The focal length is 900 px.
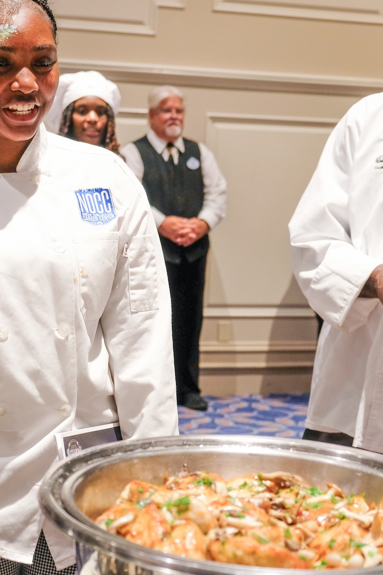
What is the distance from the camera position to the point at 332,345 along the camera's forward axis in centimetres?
209

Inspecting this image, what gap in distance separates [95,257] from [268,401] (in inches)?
156

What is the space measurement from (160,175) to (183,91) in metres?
0.57

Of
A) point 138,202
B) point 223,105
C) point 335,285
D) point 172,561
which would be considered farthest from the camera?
point 223,105

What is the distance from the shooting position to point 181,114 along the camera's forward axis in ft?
16.2

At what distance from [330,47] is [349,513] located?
488cm

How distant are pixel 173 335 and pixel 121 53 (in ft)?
5.29

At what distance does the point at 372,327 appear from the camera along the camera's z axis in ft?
6.71

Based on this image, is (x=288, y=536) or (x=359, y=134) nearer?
(x=288, y=536)

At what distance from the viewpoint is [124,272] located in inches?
58.1

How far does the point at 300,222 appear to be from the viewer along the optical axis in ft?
6.92

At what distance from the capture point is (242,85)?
5.28m

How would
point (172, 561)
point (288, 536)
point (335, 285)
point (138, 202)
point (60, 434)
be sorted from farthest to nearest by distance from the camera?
point (335, 285) > point (138, 202) > point (60, 434) > point (288, 536) > point (172, 561)

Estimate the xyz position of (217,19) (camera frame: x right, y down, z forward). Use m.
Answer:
(0.15, -1.52, 5.20)

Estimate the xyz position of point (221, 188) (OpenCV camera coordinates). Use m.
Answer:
(0.17, -0.56, 5.12)

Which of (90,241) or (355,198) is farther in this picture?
(355,198)

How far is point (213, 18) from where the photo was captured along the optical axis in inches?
205

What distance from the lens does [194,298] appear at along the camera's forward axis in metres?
5.10

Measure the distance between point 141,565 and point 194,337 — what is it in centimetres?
437

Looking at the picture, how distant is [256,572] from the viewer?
0.67 m

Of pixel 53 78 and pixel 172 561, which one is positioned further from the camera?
pixel 53 78

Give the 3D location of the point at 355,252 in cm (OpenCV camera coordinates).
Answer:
(36, -8, 199)

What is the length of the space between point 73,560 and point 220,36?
14.1 ft
